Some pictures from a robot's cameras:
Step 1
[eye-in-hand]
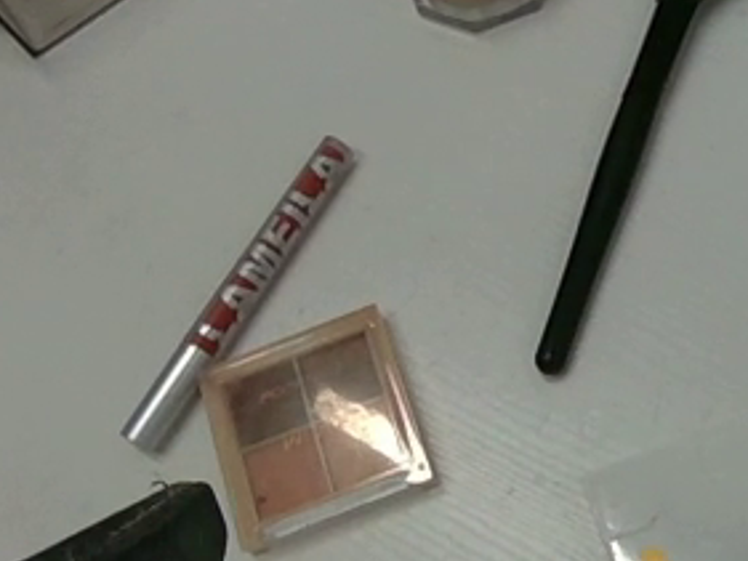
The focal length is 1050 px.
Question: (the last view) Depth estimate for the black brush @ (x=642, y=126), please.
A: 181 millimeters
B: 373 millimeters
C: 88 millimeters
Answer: B

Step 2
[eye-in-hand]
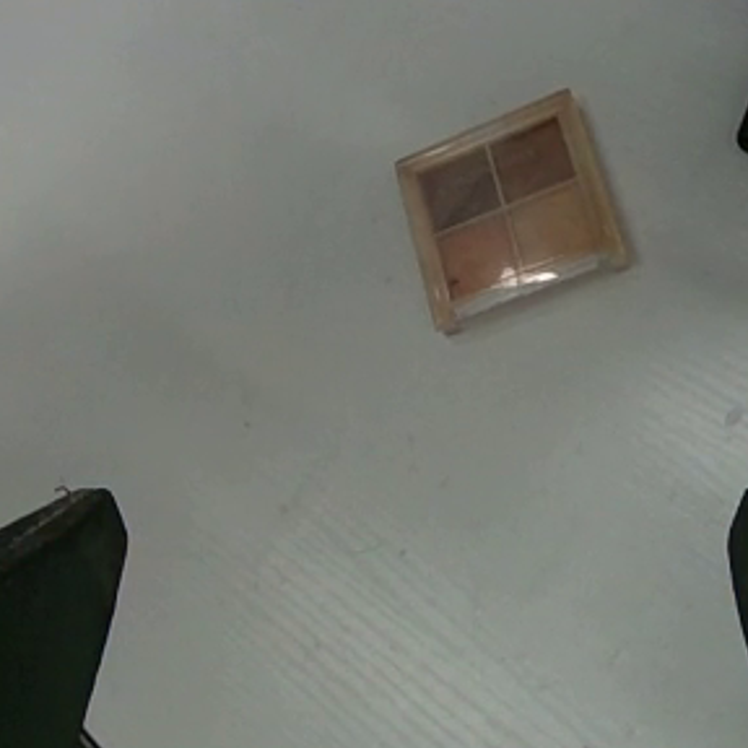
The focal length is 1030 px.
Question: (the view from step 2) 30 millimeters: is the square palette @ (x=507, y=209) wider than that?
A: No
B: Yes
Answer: B

